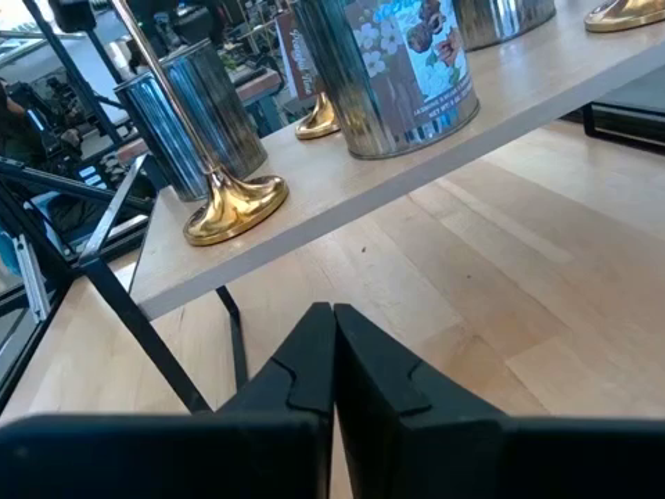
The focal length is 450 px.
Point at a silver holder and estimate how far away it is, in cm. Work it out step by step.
Pixel: (414, 69)
Endpoints: (323, 84), (463, 48)
Size in the image = sqrt((463 - 323)**2 + (84 - 48)**2) = 145 px
Real size ~ 7.0 cm
Distance from the camera = focal length * real size / size in the image = 450 * 7.0 / 145 = 21.7 cm
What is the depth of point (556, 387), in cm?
25.0
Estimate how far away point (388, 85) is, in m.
0.215
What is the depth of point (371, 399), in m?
0.071
